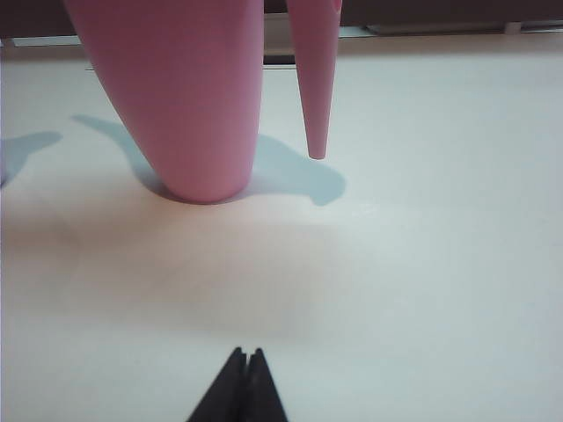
distance, fingertips to the watering can at (x=176, y=97) (meters): 0.19
fingertips to the handle leg at (x=315, y=79) (meters): 0.20
